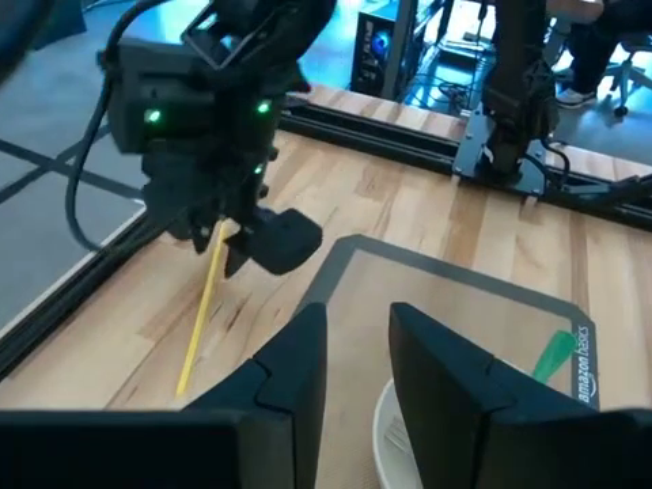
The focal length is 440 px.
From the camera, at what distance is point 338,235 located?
0.56m

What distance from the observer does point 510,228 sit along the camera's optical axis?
0.59m

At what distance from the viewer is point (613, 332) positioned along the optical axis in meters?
0.47

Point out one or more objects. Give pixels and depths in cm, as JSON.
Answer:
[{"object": "stick", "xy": [200, 326], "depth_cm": 44.0}]

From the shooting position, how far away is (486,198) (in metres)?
0.64

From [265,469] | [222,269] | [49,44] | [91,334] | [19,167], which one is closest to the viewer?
[265,469]

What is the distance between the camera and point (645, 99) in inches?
125.99

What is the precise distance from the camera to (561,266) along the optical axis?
543 mm

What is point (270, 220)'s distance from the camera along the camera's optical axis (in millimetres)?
400

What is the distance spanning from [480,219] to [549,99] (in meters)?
0.17

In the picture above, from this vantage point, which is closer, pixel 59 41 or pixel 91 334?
pixel 91 334

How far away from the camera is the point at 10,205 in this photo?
1.96 meters

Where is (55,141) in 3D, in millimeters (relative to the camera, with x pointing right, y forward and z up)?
(-1472, 2360, 557)

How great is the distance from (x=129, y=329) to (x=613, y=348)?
1.626 feet

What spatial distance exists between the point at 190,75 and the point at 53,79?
3.26m

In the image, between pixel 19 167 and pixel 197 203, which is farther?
pixel 19 167

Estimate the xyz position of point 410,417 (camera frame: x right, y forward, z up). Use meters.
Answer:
(0.017, 0.088, -0.035)

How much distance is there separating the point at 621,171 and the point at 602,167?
0.03 metres
